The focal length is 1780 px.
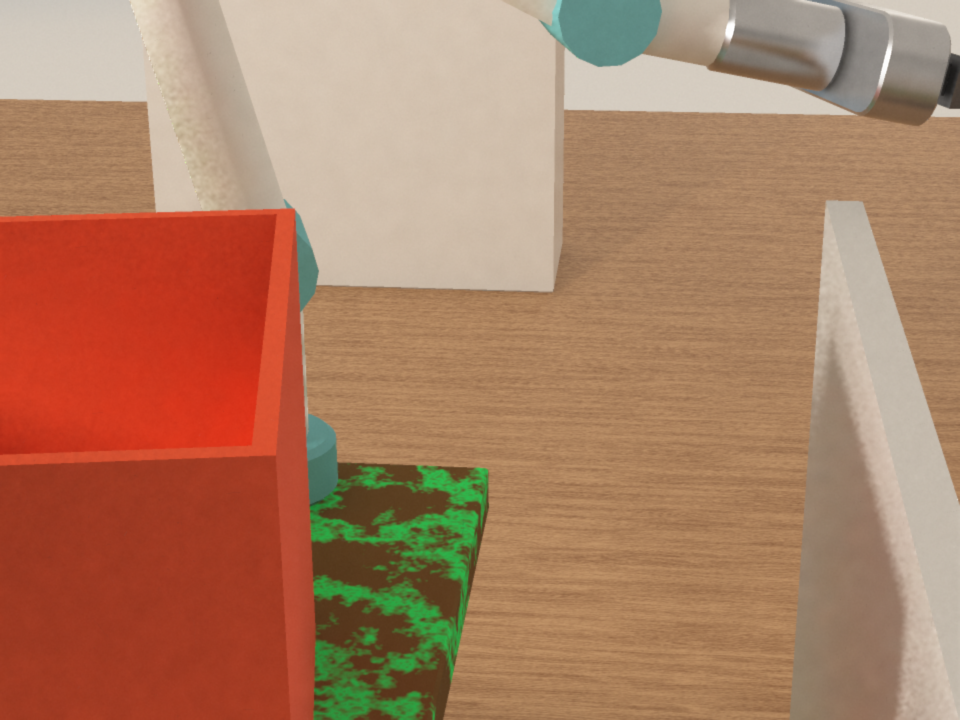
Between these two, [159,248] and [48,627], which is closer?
[48,627]

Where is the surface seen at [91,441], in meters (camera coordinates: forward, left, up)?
(0.830, 0.181, -0.038)

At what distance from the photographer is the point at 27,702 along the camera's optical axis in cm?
59.0

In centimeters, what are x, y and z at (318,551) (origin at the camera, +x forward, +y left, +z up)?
(96.2, 8.7, -10.4)

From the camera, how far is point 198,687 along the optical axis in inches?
23.32

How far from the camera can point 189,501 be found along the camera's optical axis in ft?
1.858

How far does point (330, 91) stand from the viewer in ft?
11.654

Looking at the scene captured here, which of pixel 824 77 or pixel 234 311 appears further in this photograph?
pixel 824 77

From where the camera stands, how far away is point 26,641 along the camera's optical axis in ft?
1.907

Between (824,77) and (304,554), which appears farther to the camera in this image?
(824,77)

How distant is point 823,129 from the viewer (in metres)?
4.846

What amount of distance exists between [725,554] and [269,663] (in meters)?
2.093

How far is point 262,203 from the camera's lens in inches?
37.35

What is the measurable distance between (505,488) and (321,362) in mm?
630

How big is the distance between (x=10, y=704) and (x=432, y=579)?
367 millimetres

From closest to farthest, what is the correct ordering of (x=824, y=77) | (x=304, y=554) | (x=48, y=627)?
1. (x=48, y=627)
2. (x=304, y=554)
3. (x=824, y=77)

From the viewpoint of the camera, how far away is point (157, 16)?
2.957 ft

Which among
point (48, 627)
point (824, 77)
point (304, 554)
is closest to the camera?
point (48, 627)

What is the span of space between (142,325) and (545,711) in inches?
60.35

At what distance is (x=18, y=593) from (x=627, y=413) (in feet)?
8.407

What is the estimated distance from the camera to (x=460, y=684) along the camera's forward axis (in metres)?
2.311

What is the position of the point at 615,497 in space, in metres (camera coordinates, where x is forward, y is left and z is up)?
(2.805, -0.214, -0.217)

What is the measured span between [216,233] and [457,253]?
286.5 centimetres
